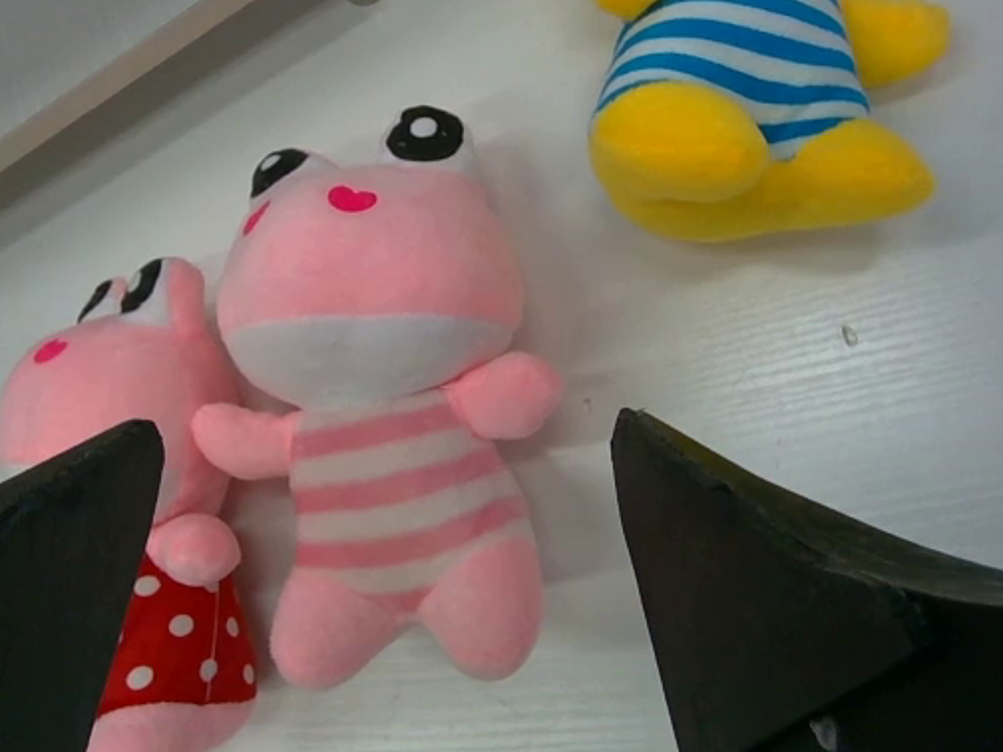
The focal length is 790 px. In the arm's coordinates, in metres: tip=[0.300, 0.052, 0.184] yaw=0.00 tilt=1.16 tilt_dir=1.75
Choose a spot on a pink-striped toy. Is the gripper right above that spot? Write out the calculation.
Pink-striped toy: pixel (369, 299)
Spot straight below the gripper: (568, 481)
Gap right in the picture ≈ -0.039 m
Gap up in the picture ≈ 0.051 m
Picture right, in the arm's axes = (cos(yaw), sin(yaw)) = (cos(0.00), sin(0.00)) = (1.000, 0.000)
Picture up, in the arm's axes = (-sin(yaw), cos(yaw)) = (0.000, 1.000)
Move = gap right × picture right + gap up × picture up = -0.039 × (1.000, 0.000) + 0.051 × (0.000, 1.000) = (-0.039, 0.051) m
Target = tip + move = (0.300, 0.052) + (-0.039, 0.051) = (0.261, 0.103) m
Length of the move = √((-0.039)² + 0.051²) = 0.064 m
Lined up (within 0.02 m)? 0.064 ≥ 0.02, so no
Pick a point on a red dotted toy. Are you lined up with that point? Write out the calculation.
Red dotted toy: pixel (162, 645)
Spot straight below the gripper: (568, 481)
Gap right in the picture ≈ -0.131 m
Gap up in the picture ≈ -0.055 m
Picture right, in the arm's axes = (cos(yaw), sin(yaw)) = (cos(0.00), sin(0.00)) = (1.000, 0.000)
Picture up, in the arm's axes = (-sin(yaw), cos(yaw)) = (0.000, 1.000)
Move = gap right × picture right + gap up × picture up = -0.131 × (1.000, 0.000) + (-0.055) × (0.000, 1.000) = (-0.131, -0.055) m
Target = tip + move = (0.300, 0.052) + (-0.131, -0.055) = (0.169, -0.003) m
Length of the move = √((-0.131)² + (-0.055)²) = 0.142 m
Lined up (within 0.02 m)? 0.142 ≥ 0.02, so no
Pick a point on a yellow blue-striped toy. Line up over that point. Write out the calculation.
Yellow blue-striped toy: pixel (747, 48)
Spot straight below the gripper: (568, 481)
Gap right in the picture ≈ 0.076 m
Gap up in the picture ≈ 0.117 m
Picture right, in the arm's axes = (cos(yaw), sin(yaw)) = (cos(0.00), sin(0.00)) = (1.000, 0.000)
Picture up, in the arm's axes = (-sin(yaw), cos(yaw)) = (0.000, 1.000)
Move = gap right × picture right + gap up × picture up = 0.076 × (1.000, 0.000) + 0.117 × (0.000, 1.000) = (0.076, 0.117) m
Target = tip + move = (0.300, 0.052) + (0.076, 0.117) = (0.376, 0.169) m
Length of the move = √(0.076² + 0.117²) = 0.140 m
Lined up to begin with (within 0.02 m)? 0.140 ≥ 0.02, so no
